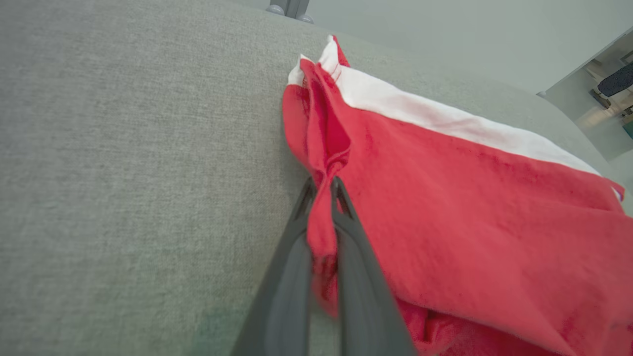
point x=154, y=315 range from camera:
8.4 cm.
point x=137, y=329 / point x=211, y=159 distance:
7.3 cm.
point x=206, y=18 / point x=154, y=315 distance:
20.0 cm.
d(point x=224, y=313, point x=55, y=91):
13.3 cm.
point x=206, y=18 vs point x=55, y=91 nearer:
Point x=55, y=91.
